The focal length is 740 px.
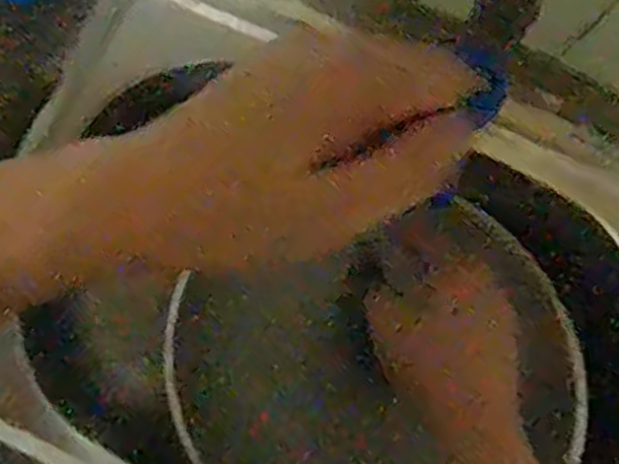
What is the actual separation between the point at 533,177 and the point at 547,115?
1.87 inches

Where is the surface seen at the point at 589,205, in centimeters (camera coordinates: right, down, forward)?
(20.5, -2.3, 57.0)

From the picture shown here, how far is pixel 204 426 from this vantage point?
1.769 feet

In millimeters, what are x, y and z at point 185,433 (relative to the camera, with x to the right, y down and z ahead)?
(-88, 138, 534)

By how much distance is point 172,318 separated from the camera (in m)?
0.563

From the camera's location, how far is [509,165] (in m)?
0.570

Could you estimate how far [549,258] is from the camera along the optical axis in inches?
22.69

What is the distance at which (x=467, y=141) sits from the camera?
1.845ft

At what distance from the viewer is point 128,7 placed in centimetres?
55.5

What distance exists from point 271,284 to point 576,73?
0.905 ft

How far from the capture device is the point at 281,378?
1.805 feet

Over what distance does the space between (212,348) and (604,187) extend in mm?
312

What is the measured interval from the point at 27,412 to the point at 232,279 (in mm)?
171

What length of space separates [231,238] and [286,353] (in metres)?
0.093

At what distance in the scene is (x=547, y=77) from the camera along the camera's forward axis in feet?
1.817

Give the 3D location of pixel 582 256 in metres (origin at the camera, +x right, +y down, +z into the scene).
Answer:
(0.199, 0.015, 0.574)

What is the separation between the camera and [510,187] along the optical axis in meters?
0.573
